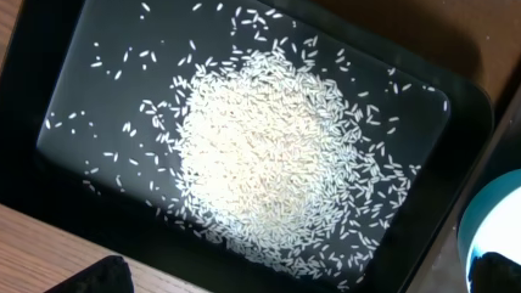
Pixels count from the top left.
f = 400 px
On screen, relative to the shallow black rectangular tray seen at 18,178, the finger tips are lower.
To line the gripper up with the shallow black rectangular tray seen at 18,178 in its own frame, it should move 0.18 metres to the left and 0.07 metres down.
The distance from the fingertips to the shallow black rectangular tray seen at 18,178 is 0.25 metres.
